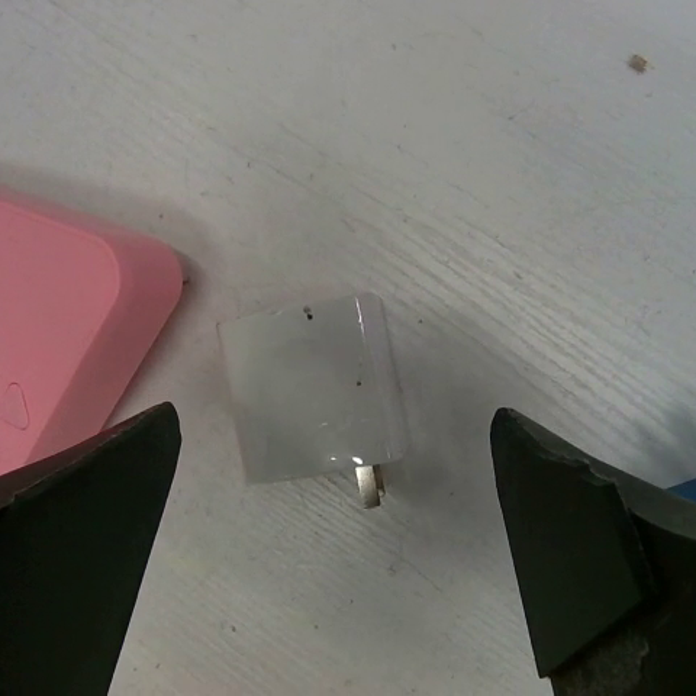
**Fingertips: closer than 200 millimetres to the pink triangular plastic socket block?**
yes

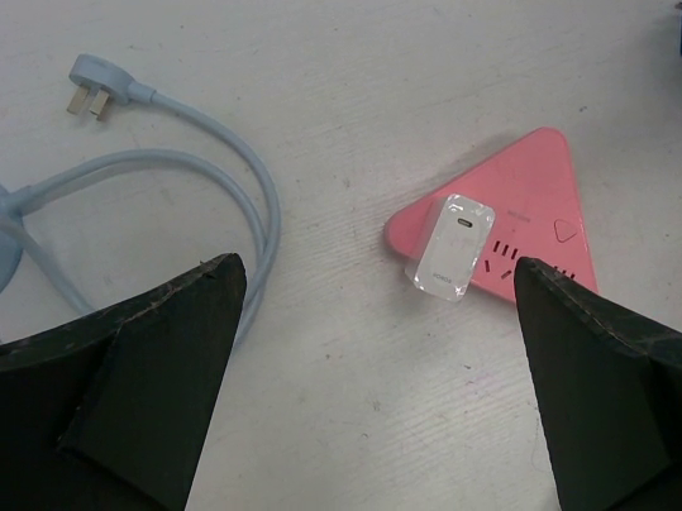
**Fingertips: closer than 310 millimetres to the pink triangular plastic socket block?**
yes

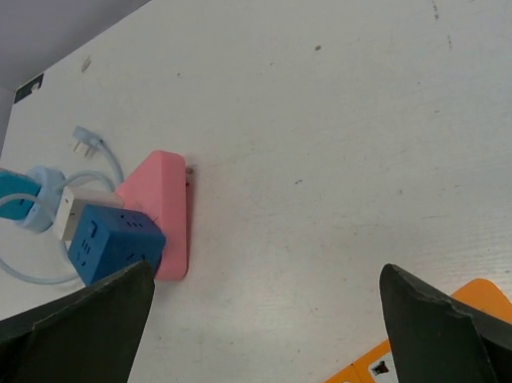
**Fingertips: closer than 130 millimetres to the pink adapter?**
no

